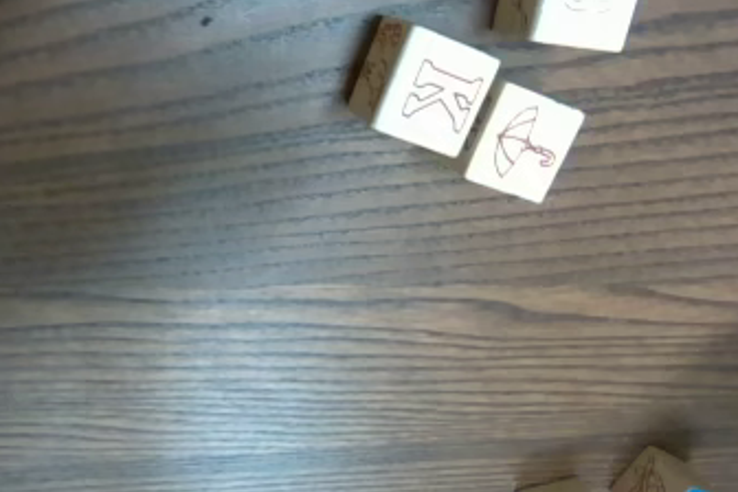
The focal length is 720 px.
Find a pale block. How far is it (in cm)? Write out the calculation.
Position in the image: (420, 91)
Edges: (365, 65), (477, 110)
Size in pixels = √((477 - 365)² + (110 - 65)²) = 121 px
Physical size ≈ 3.6 cm
Depth = focal length · physical size / size in pixels = 720 · 3.6 / 121 = 21.4 cm
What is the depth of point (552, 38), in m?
0.202
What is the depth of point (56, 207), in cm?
22.4
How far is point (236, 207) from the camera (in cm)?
23.6
